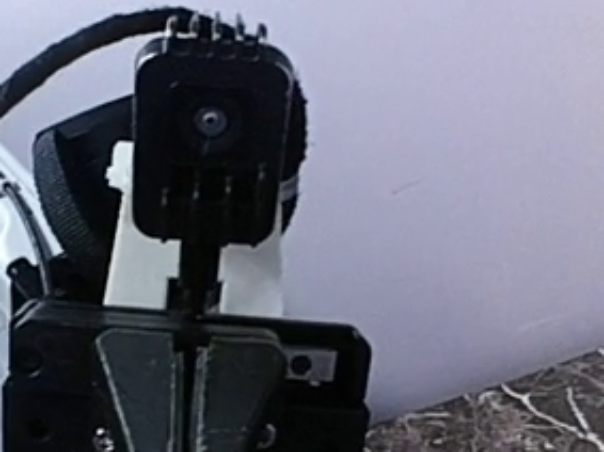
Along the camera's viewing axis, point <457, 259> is 74.3 cm out.
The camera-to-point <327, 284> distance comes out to 72.4 cm.
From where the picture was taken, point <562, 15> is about 71.2 cm away.
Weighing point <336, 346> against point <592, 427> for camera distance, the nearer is point <336, 346>.
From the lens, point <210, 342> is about 18.0 cm away.
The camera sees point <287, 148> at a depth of 17.4 cm.
